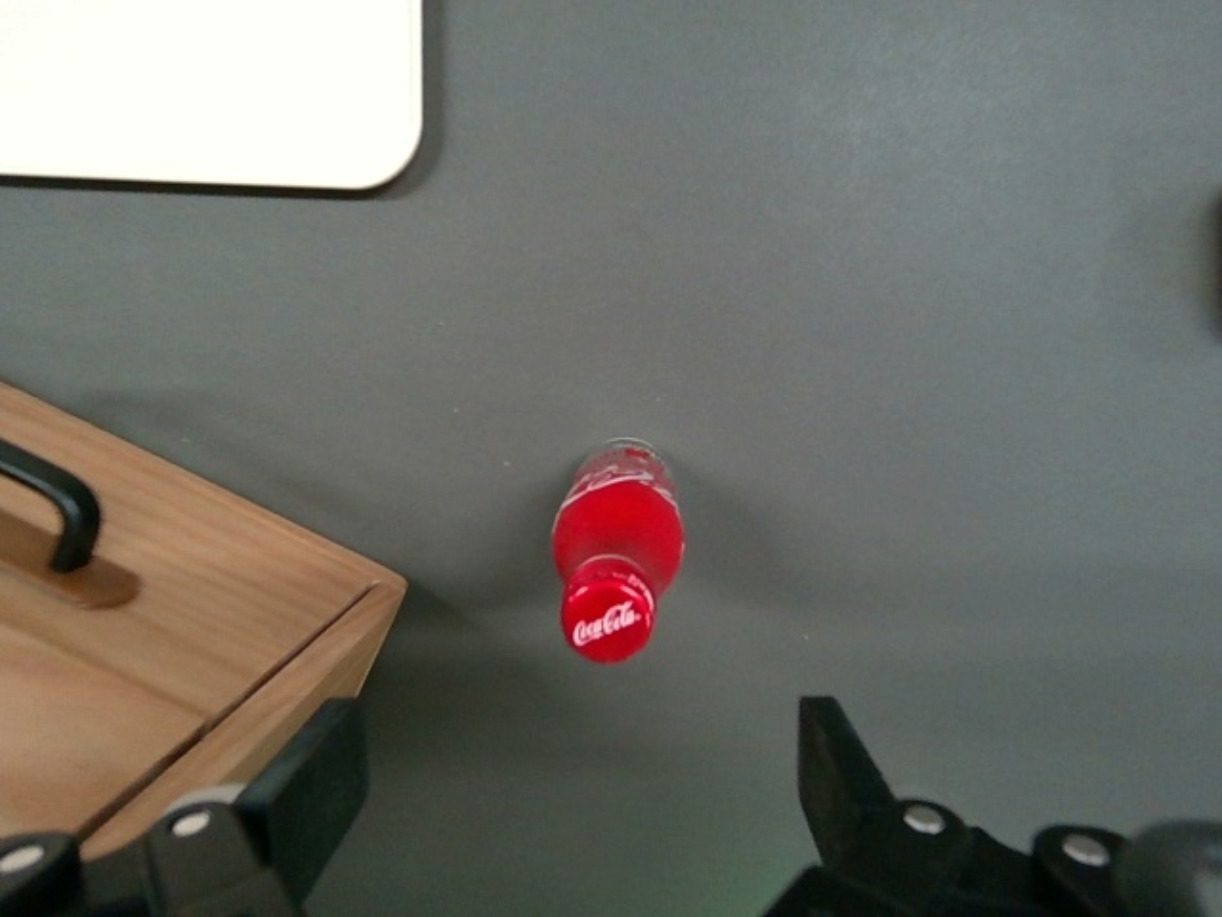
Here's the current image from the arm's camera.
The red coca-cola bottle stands 185 millimeters high.
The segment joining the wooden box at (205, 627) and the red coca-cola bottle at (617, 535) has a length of 163 millimeters.
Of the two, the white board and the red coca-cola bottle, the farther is the white board.
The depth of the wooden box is 277 millimeters.
